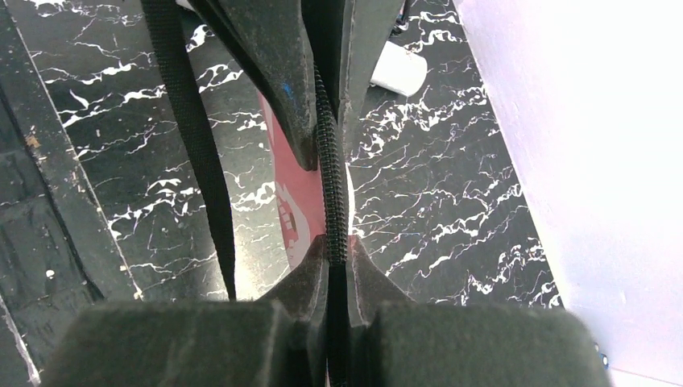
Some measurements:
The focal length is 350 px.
Is the camera more than 200 mm away from point (226, 72)?
Yes
What's the depth to point (373, 154) in mm?
Roughly 555 mm
Is point (339, 352) nearer to the camera than point (187, 241), or the other way round?
Point (339, 352)
What's the 3D distance point (339, 352) to point (187, 241) in mm?
Roughly 353 mm
From where this photo was taken, how far away is point (515, 317) in mm?
Roughly 33 mm
Depth-wise, which is further back, point (254, 273) or point (302, 57)?
Point (254, 273)
